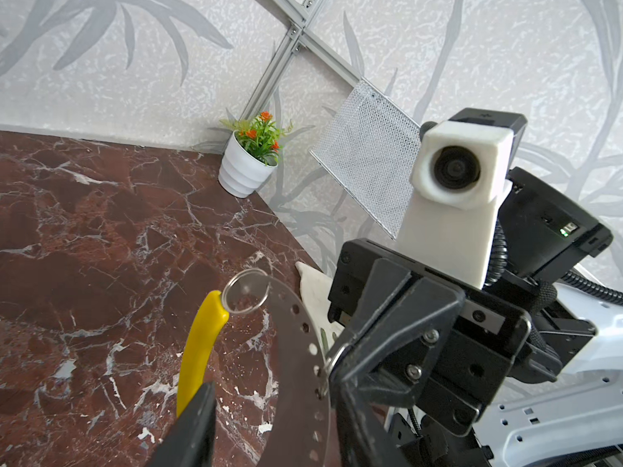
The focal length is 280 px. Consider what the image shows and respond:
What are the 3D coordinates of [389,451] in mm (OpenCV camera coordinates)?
(17, 47, 67)

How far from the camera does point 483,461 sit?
365 millimetres

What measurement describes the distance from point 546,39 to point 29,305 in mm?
884

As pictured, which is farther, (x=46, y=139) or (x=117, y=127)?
(x=117, y=127)

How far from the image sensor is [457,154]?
0.465ft

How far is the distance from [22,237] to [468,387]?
461mm

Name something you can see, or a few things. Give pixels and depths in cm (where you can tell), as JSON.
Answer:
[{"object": "yellow sleeve", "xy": [195, 352], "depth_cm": 11.3}, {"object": "keyring", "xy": [262, 291]}]

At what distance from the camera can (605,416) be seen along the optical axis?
0.346 m

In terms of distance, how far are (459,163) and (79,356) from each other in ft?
1.217

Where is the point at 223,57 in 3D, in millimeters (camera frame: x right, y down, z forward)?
(-209, -385, 642)

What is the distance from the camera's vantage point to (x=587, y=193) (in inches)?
22.88

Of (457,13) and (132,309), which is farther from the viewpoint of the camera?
(457,13)

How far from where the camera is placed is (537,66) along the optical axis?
0.584 meters

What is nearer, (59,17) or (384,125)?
(59,17)

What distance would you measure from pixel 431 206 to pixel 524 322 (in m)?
0.067

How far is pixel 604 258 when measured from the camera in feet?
1.898

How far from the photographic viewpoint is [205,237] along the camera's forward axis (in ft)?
1.714

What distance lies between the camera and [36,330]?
0.256 metres
